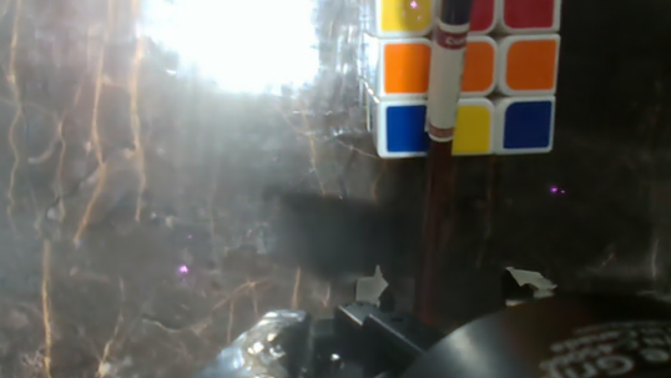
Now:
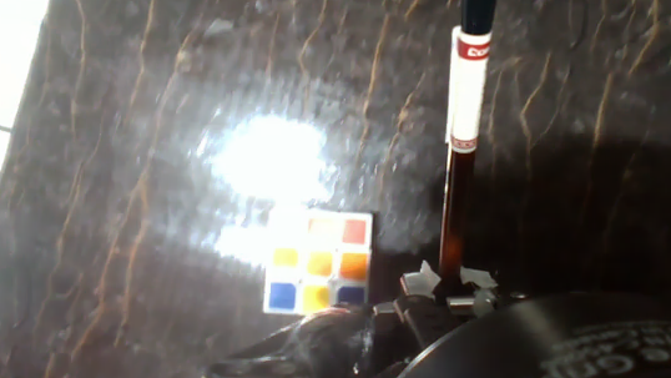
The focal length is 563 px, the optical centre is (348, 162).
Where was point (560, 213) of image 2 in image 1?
out of view
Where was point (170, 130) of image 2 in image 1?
out of view
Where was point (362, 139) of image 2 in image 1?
out of view
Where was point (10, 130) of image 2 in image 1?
out of view
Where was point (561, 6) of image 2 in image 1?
out of view
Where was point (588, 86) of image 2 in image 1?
out of view
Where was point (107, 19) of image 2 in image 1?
out of view
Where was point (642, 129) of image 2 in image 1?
out of view
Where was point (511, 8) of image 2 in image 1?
out of view
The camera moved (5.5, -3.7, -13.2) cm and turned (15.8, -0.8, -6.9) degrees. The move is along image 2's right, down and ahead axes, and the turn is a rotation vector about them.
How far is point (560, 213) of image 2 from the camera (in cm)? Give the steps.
Match in image 1: out of view, so can't triangulate
Estimated depth ≈ 36.2 cm
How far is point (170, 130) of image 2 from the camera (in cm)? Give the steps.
Match in image 1: out of view, so can't triangulate
Estimated depth ≈ 35.6 cm
